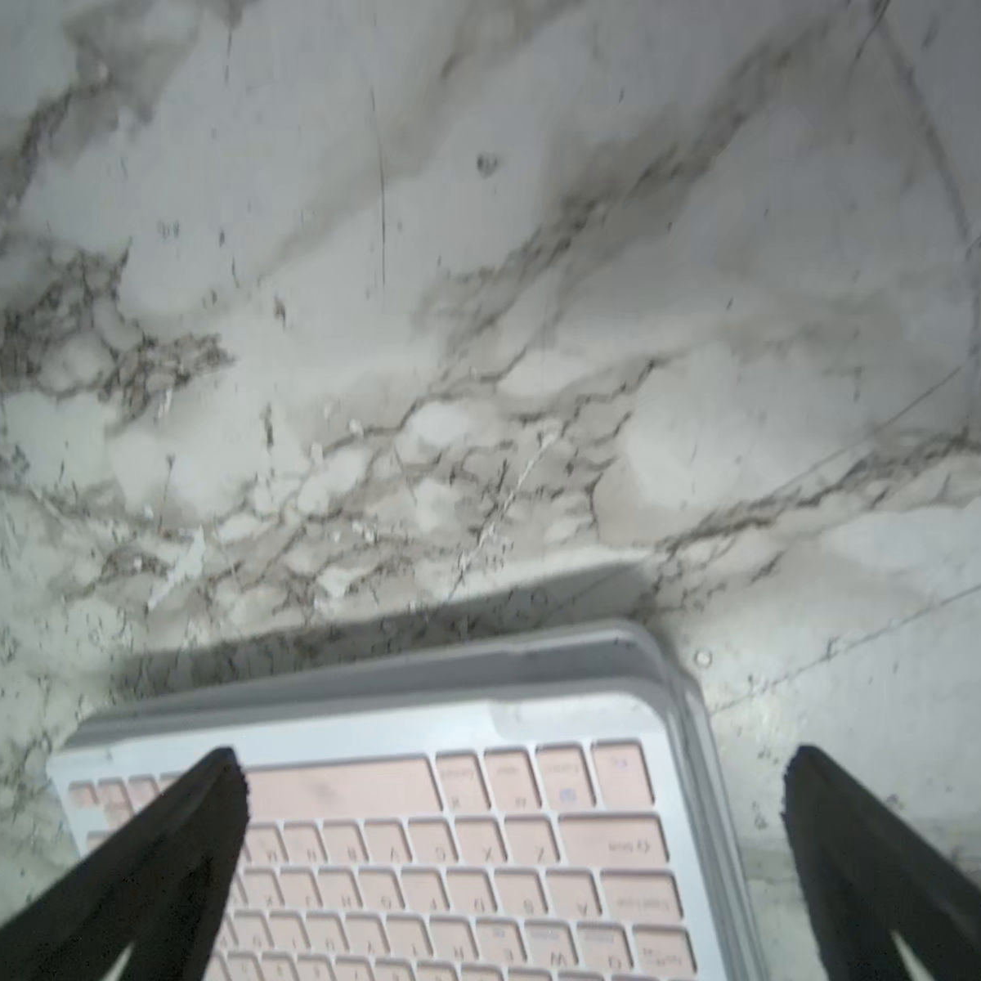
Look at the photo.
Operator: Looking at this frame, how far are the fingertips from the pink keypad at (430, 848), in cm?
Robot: 11.0 cm
